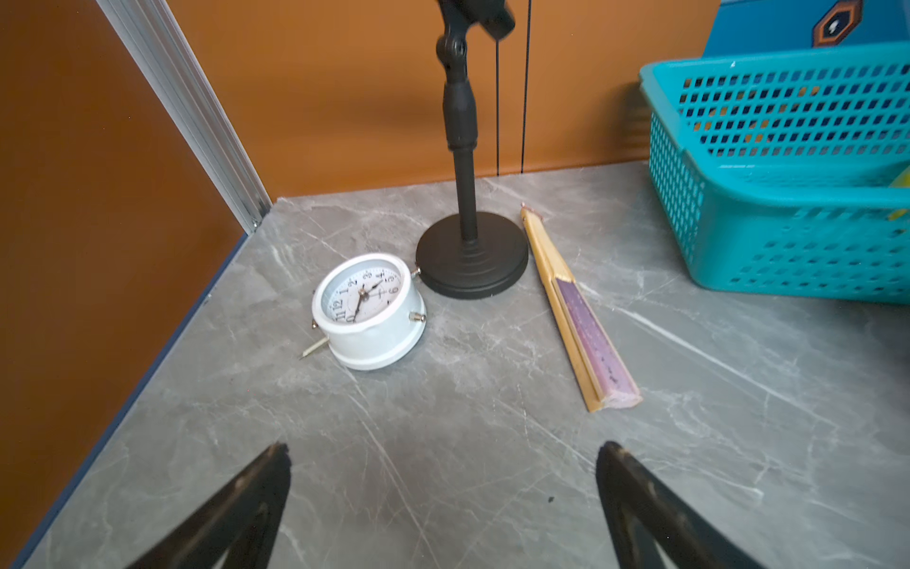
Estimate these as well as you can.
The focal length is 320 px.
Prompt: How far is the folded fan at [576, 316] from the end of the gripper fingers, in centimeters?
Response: 18.4 centimeters away.

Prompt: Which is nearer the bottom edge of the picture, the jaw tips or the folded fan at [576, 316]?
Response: The jaw tips are nearer the bottom of the picture than the folded fan at [576, 316].

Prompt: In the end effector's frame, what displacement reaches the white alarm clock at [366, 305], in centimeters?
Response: Shift 5.9 centimeters left, 4.3 centimeters down and 15.6 centimeters forward.

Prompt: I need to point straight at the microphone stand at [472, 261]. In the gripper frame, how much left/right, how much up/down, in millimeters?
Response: The in-plane displacement from the gripper axis to the microphone stand at [472, 261] amounts to 30 millimeters right and 34 millimeters down.

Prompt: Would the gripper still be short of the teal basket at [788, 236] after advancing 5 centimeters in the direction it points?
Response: yes

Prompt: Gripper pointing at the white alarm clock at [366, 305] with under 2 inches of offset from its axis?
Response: no

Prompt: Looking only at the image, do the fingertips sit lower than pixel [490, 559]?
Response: No.

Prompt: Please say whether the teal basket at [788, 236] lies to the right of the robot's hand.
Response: yes

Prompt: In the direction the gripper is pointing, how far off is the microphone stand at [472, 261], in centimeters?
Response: That'd be 21.6 centimeters.

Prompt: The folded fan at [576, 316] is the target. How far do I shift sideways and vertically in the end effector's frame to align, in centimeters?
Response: In the gripper's own frame, pointing the fingers straight at the folded fan at [576, 316] calls for a shift of 10.5 centimeters right and 4.6 centimeters down.

